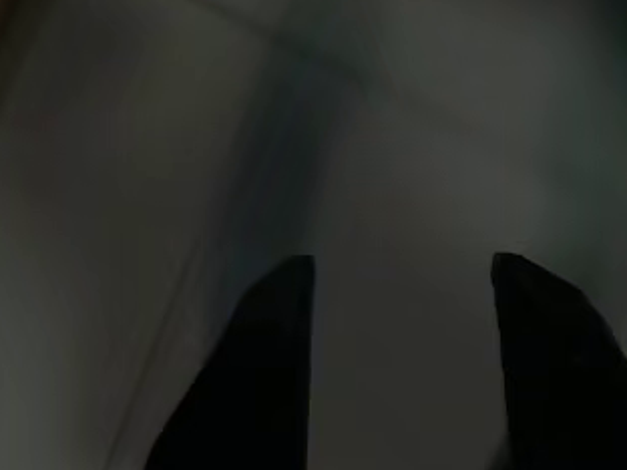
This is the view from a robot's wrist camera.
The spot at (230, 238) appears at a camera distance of 626 mm.
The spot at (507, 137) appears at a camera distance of 749 mm.
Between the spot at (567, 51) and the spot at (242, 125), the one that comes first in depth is the spot at (242, 125).
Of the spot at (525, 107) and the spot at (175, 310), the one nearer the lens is the spot at (175, 310).
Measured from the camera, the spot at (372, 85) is 707 mm away.
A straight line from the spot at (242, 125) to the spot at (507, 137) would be 260 mm long.
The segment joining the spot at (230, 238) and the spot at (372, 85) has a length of 192 mm.
